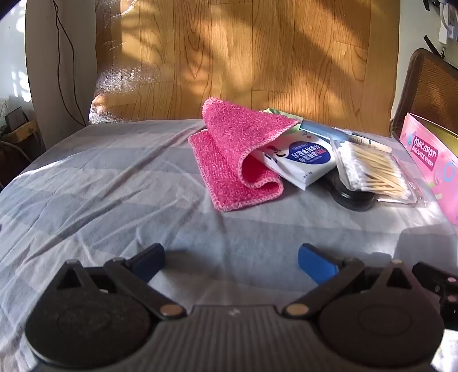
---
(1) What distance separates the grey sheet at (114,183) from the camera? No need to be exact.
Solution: 22 cm
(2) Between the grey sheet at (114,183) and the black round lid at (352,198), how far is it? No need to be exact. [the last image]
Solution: 26 cm
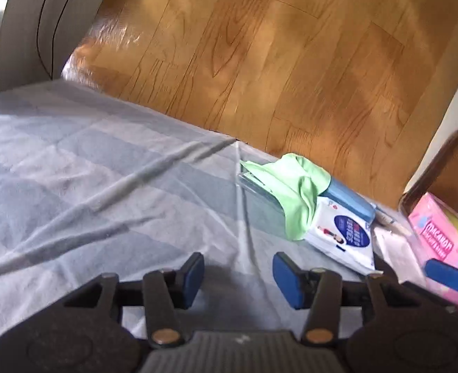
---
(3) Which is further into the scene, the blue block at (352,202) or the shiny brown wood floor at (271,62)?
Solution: the shiny brown wood floor
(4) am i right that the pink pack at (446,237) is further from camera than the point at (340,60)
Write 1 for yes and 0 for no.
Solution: 0
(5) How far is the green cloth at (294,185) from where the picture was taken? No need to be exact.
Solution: 27 cm
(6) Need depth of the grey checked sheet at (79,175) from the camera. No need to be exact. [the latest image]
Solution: 20 cm
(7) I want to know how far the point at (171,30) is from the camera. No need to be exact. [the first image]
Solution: 36 cm
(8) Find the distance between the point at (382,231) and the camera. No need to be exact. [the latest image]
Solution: 31 cm
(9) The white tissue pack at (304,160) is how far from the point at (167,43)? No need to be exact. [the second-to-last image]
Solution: 43 cm
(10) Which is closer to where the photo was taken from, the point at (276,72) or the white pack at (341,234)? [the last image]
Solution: the white pack at (341,234)
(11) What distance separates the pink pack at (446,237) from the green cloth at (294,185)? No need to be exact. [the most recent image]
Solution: 30 cm
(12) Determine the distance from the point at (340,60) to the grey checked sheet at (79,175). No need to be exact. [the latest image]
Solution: 45 cm
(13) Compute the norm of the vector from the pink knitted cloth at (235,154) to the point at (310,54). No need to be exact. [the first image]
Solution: 36 cm
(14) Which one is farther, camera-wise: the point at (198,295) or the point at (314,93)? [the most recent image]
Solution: the point at (314,93)
